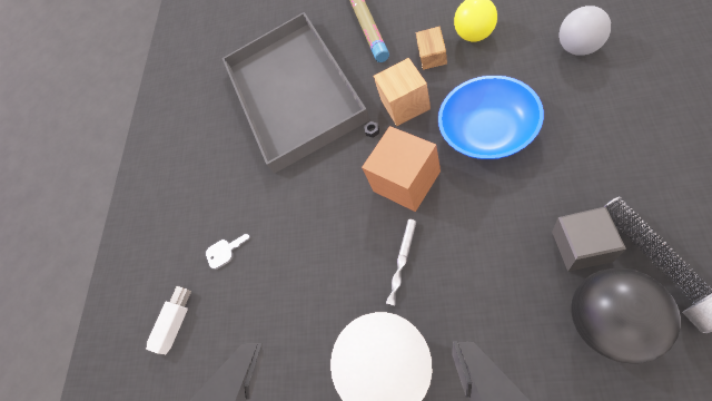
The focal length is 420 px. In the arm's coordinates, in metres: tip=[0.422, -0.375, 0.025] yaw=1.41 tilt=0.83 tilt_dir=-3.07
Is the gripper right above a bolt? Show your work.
Bolt: pixel (666, 262)
Spot straight below the gripper: (399, 367)
Gap right in the image ≈ 0.172 m
Gap up in the image ≈ 0.061 m
Image right, in the arm's axes = (cos(yaw), sin(yaw)) = (cos(1.41), sin(1.41)) = (0.160, 0.987)
Image up, in the arm's axes = (-sin(yaw), cos(yaw)) = (-0.987, 0.160)
Move = gap right * image right + gap up * image up = 0.172 * (0.160, 0.987) + 0.061 * (-0.987, 0.160) = (-0.033, 0.180) m
Goal = tip + move = (0.422, -0.375) + (-0.033, 0.180) = (0.389, -0.195) m
Distance to move = sqrt((-0.033)^2 + 0.180^2) = 0.183 m
Lined up (within 0.02 m)? 0.183 >= 0.02, so no
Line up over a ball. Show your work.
Ball: pixel (381, 360)
Spot straight below the gripper: (399, 367)
Gap right in the image ≈ -0.011 m
Gap up in the image ≈ 0.004 m
Image right, in the arm's axes = (cos(yaw), sin(yaw)) = (cos(1.41), sin(1.41)) = (0.160, 0.987)
Image up, in the arm's axes = (-sin(yaw), cos(yaw)) = (-0.987, 0.160)
Move = gap right * image right + gap up * image up = -0.011 * (0.160, 0.987) + 0.004 * (-0.987, 0.160) = (-0.006, -0.010) m
Goal = tip + move = (0.422, -0.375) + (-0.006, -0.010) = (0.416, -0.385) m
Distance to move = sqrt((-0.006)^2 + (-0.010)^2) = 0.012 m
Lined up before the move (within 0.02 m)? 0.012 < 0.02, so yes
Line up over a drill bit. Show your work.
Drill bit: pixel (402, 260)
Spot straight below the gripper: (399, 367)
Gap right in the image ≈ -0.003 m
Gap up in the image ≈ 0.085 m
Image right, in the arm's axes = (cos(yaw), sin(yaw)) = (cos(1.41), sin(1.41)) = (0.160, 0.987)
Image up, in the arm's axes = (-sin(yaw), cos(yaw)) = (-0.987, 0.160)
Move = gap right * image right + gap up * image up = -0.003 * (0.160, 0.987) + 0.085 * (-0.987, 0.160) = (-0.084, 0.011) m
Goal = tip + move = (0.422, -0.375) + (-0.084, 0.011) = (0.338, -0.364) m
Distance to move = sqrt((-0.084)^2 + 0.011^2) = 0.085 m
Lined up before the move (within 0.02 m)? 0.085 >= 0.02, so no
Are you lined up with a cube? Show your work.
Cube: pixel (403, 167)
Spot straight below the gripper: (399, 367)
Gap right in the image ≈ 0.008 m
Gap up in the image ≈ 0.146 m
Image right, in the arm's axes = (cos(yaw), sin(yaw)) = (cos(1.41), sin(1.41)) = (0.160, 0.987)
Image up, in the arm's axes = (-sin(yaw), cos(yaw)) = (-0.987, 0.160)
Move = gap right * image right + gap up * image up = 0.008 * (0.160, 0.987) + 0.146 * (-0.987, 0.160) = (-0.143, 0.031) m
Goal = tip + move = (0.422, -0.375) + (-0.143, 0.031) = (0.279, -0.344) m
Distance to move = sqrt((-0.143)^2 + 0.031^2) = 0.146 m
Lined up (within 0.02 m)? 0.146 >= 0.02, so no
